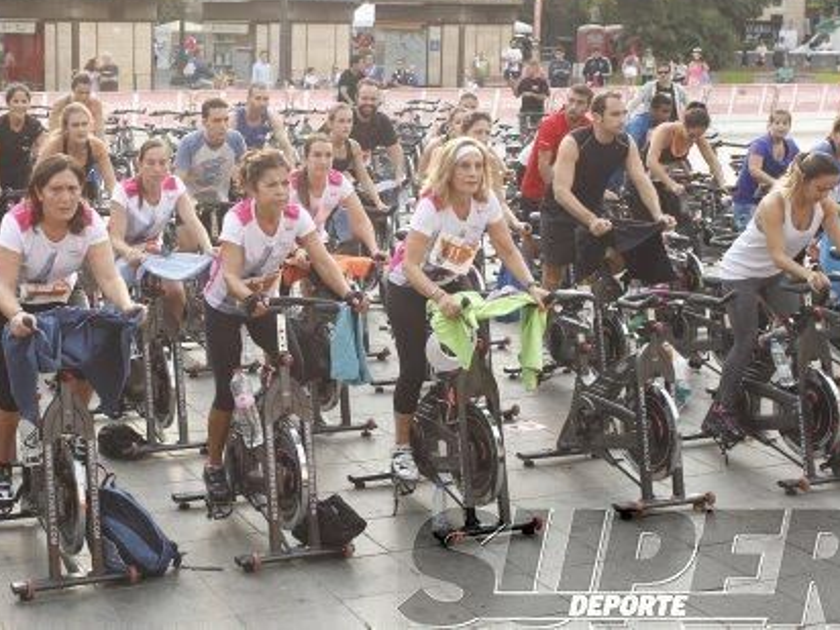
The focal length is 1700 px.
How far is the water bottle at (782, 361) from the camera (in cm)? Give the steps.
Edge pixels: (781, 341), (784, 387)
Actual size ~ 24.9 cm
Size in the image = sqrt((784 - 781)**2 + (387 - 341)**2) = 46 px
Depth = focal length * actual size / size in the image = 1700 * 24.9 / 46 = 920.2 cm
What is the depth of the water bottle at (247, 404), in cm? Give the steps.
Edge pixels: (240, 369), (249, 448)
Actual size ~ 36.7 cm
Size in the image = sqrt((249 - 240)**2 + (448 - 369)**2) = 80 px
Depth = focal length * actual size / size in the image = 1700 * 36.7 / 80 = 779.9 cm
